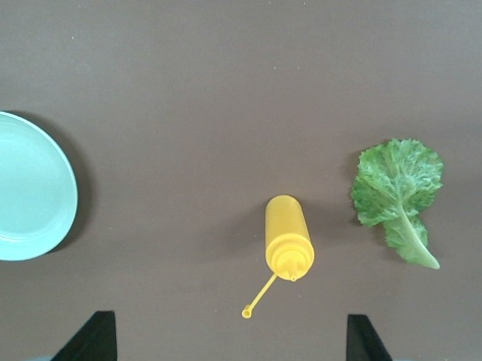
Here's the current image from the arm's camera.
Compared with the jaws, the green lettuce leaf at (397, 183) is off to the right.
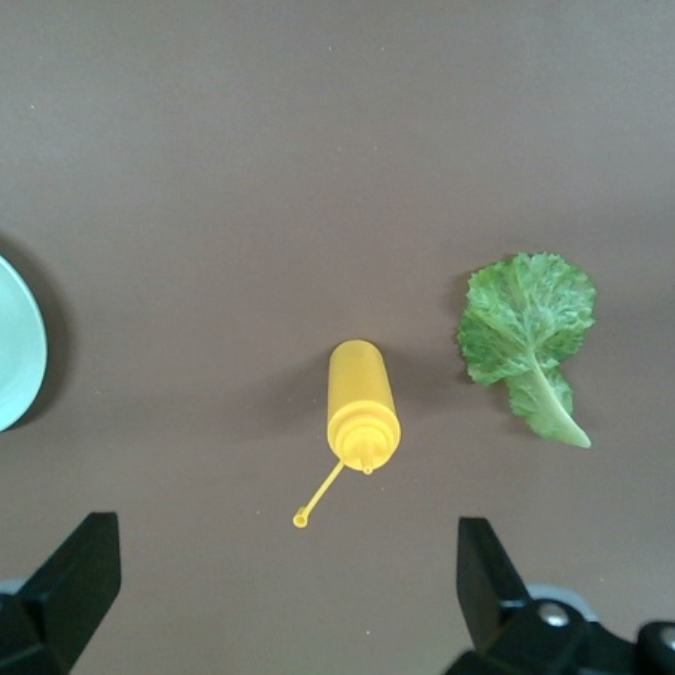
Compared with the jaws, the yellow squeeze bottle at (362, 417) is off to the right.
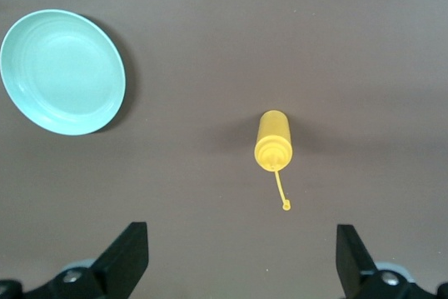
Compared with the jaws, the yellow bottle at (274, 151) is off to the right.
